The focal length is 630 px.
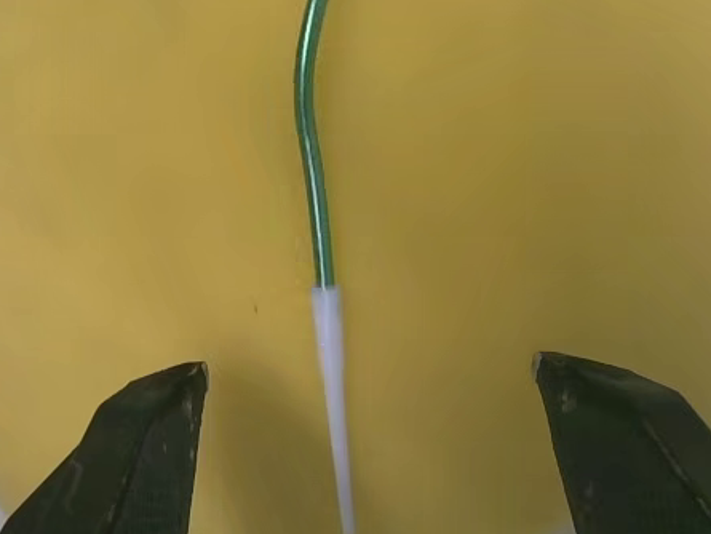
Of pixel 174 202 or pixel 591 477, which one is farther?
pixel 174 202

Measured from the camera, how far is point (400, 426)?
11.1 cm

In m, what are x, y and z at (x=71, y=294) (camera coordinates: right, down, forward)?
(-0.053, 0.005, 0.114)

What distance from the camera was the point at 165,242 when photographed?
111 mm

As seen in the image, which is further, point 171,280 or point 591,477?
point 171,280

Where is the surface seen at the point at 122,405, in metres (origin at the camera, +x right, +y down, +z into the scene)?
(-0.030, 0.018, 0.079)

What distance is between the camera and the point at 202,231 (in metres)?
0.11

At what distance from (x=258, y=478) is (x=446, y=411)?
0.04 m

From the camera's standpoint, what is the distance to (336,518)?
112 millimetres

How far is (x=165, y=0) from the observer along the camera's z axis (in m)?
0.11

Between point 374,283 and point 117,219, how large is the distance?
4.7cm

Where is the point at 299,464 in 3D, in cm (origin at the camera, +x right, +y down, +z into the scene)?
(-1.0, 3.6, 11.2)

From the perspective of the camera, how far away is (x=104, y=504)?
0.06 metres

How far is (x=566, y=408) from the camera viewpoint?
96mm

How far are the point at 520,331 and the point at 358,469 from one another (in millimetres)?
37

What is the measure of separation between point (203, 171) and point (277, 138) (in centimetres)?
1.4

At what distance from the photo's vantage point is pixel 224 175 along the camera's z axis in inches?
4.30

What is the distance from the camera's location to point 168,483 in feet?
0.26

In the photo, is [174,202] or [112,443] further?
[174,202]

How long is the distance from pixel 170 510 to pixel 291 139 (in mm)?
62
